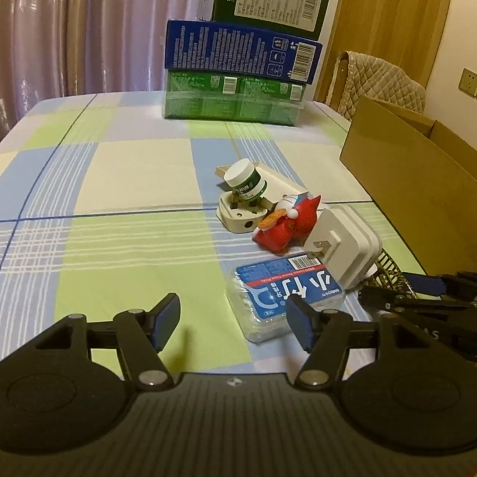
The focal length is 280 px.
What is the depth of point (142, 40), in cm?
106.8
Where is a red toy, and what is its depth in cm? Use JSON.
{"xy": [274, 233], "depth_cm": 25.2}
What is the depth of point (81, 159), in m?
0.34
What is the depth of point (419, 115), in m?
0.40
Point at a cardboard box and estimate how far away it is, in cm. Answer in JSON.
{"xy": [458, 213], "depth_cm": 22.3}
